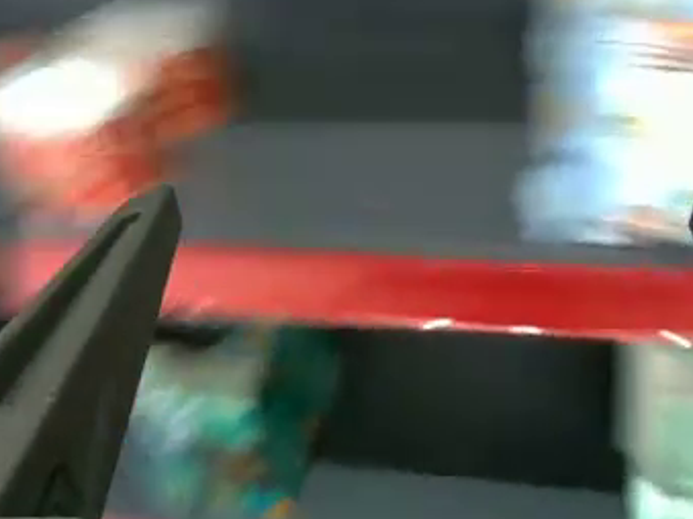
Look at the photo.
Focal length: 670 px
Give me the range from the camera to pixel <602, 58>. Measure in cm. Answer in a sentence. The estimated depth of pixel <602, 58> from the camera is 29.6 cm.
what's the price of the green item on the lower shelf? Can't tell from the photo.
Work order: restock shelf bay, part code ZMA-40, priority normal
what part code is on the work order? ZMA-40
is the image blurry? Yes, it's blurry.
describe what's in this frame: A motion-blurred close-up of dark shelves holding several colourful packaged items, with a red strip along the shelf edge and a dark gripper finger at the left.
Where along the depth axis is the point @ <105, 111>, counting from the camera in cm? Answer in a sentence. Relative to the camera, the point @ <105, 111> sits at a depth of 37.7 cm.
